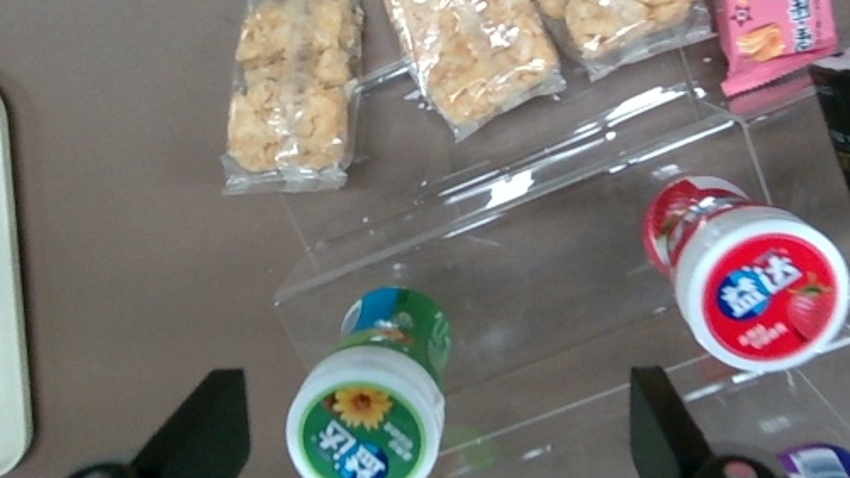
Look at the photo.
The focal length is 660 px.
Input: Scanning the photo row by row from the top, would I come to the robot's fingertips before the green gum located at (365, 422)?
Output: Yes.
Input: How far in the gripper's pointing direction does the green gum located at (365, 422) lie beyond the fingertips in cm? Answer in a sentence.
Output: Only counting the approach direction, the green gum located at (365, 422) is forward of the fingertip plane by 6.9 centimeters.
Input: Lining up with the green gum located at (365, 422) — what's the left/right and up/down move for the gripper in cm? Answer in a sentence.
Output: To point right at the green gum located at (365, 422), I need to shift 3.3 centimeters to the left and 5.2 centimeters down.
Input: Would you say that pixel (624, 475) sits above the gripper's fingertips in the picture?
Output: No.
